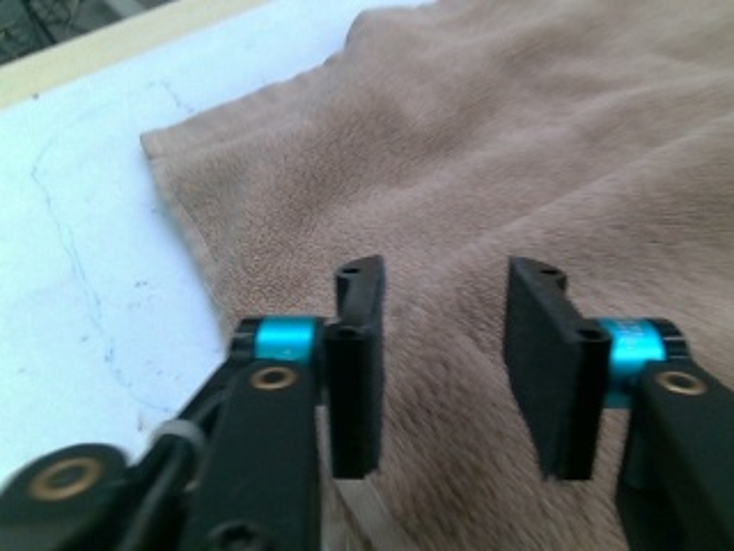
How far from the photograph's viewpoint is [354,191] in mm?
197

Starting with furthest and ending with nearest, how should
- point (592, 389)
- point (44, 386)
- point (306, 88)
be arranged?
1. point (306, 88)
2. point (44, 386)
3. point (592, 389)

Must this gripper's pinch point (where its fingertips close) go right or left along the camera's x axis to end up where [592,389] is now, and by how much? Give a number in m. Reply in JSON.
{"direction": "right", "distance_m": 0.017}

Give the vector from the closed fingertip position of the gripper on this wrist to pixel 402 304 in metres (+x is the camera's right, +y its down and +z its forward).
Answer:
(-0.005, 0.003, 0.055)

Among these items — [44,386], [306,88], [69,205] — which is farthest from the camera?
[306,88]

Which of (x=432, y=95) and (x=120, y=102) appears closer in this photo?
(x=432, y=95)

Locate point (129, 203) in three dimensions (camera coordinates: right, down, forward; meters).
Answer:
(-0.100, -0.031, 0.214)

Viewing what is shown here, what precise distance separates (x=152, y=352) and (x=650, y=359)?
15.4 centimetres

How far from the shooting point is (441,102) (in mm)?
217

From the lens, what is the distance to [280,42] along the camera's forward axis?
269mm

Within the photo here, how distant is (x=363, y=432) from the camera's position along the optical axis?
0.266ft

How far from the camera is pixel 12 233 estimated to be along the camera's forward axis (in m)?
0.212

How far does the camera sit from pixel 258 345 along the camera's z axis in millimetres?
84

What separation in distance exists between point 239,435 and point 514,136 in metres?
0.181

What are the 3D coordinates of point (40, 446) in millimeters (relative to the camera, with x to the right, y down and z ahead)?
(-102, 53, 160)

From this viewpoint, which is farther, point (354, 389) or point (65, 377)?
point (65, 377)

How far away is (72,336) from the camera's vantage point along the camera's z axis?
0.595 ft

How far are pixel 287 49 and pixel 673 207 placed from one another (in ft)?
0.663

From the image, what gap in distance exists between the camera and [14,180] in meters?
0.229

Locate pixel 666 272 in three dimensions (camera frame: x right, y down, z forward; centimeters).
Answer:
(10.5, -0.1, 16.7)

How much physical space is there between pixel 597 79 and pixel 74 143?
24.5 cm

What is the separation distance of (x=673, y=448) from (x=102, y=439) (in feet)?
0.524

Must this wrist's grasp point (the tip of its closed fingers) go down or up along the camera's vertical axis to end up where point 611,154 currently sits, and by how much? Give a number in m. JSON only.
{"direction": "up", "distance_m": 0.054}

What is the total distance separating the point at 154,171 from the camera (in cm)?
22.1

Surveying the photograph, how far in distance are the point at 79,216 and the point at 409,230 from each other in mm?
139

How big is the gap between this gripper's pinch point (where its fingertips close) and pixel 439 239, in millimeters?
72

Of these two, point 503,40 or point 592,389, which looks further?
point 503,40
